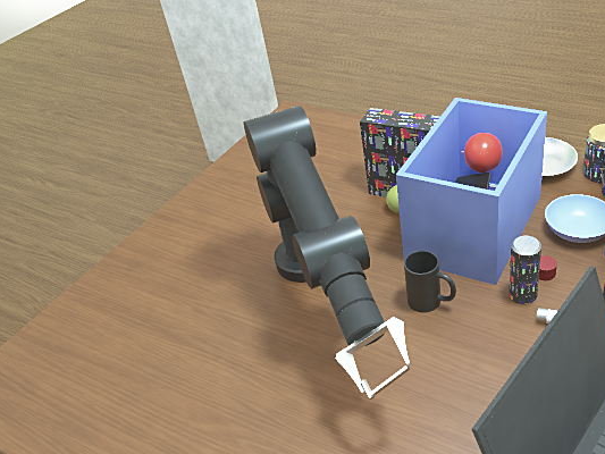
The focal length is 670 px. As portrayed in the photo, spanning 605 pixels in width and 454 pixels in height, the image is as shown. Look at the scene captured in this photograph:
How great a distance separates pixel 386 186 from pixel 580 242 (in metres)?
0.45

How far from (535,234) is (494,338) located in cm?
30.4

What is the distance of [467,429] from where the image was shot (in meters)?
1.05

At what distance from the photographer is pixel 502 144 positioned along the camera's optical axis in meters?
1.42

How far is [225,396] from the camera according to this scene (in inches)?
46.98

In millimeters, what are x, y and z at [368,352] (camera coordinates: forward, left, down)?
(1211, -120, 229)

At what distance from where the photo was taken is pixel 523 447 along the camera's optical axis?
885 mm

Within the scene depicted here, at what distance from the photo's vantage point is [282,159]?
1.16 meters

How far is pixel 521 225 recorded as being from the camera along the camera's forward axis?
4.460 feet

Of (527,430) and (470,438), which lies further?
(470,438)

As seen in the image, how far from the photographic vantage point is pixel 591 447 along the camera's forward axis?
0.98 meters

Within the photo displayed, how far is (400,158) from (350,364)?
1.929 feet

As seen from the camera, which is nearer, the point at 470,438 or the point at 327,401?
the point at 470,438

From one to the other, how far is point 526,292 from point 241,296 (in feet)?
1.86

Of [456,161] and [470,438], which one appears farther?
[456,161]

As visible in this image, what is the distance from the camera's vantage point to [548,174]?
1515 millimetres

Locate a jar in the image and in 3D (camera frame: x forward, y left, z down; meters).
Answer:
(599, 150), at (1.409, -0.649, -0.168)

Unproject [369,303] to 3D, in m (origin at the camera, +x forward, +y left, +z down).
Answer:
(1.032, -0.104, 0.119)
